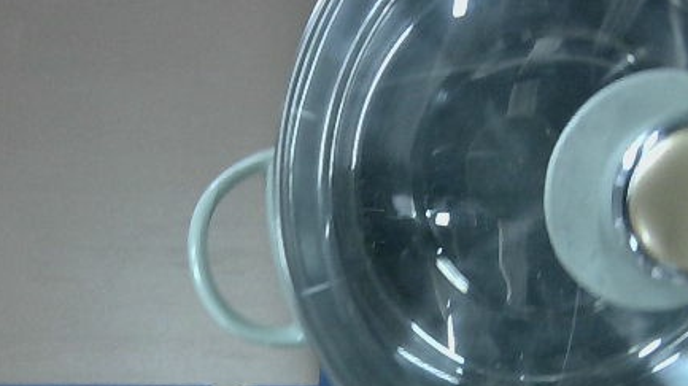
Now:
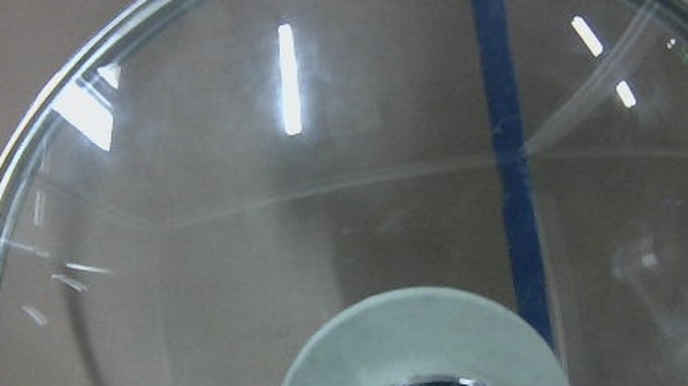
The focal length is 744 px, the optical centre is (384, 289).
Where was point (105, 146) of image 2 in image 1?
out of view
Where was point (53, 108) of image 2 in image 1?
out of view
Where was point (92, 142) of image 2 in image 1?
out of view
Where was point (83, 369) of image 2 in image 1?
out of view
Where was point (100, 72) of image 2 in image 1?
out of view
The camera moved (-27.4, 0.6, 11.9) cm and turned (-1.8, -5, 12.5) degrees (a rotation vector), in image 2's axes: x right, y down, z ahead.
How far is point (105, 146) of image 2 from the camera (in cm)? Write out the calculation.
Same point in image 1: out of view, so can't triangulate
Estimated depth ≈ 22.4 cm
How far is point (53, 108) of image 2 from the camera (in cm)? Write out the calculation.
Same point in image 1: out of view, so can't triangulate
Estimated depth ≈ 19.7 cm
